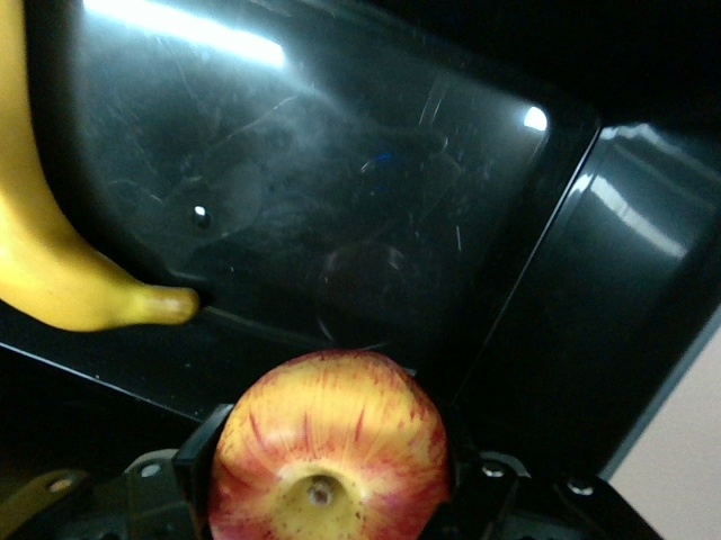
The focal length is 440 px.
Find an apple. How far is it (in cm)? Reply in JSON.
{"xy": [331, 450], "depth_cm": 11.6}
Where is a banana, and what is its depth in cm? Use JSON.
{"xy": [56, 280], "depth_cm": 17.9}
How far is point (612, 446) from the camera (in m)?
0.134
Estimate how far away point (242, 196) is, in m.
0.199
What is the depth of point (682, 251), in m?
0.130
